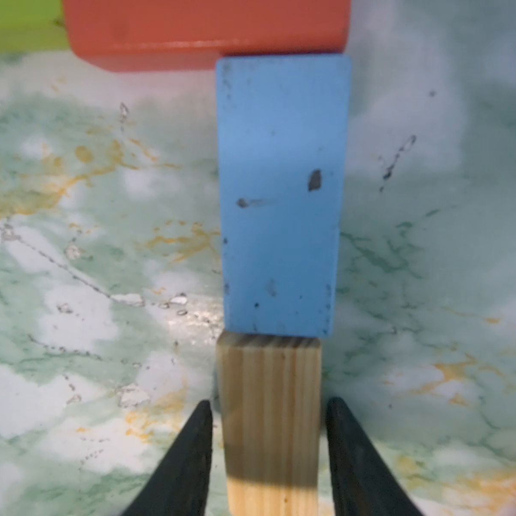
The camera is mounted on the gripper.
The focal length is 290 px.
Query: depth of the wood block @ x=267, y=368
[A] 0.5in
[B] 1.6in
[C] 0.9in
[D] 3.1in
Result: [D]
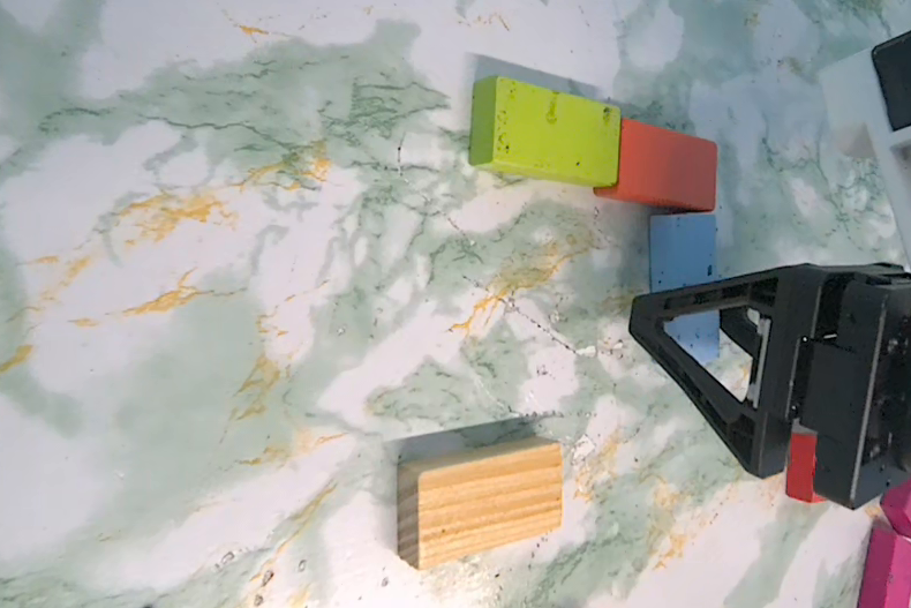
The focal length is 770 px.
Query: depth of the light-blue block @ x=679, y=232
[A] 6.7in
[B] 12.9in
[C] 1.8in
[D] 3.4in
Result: [B]
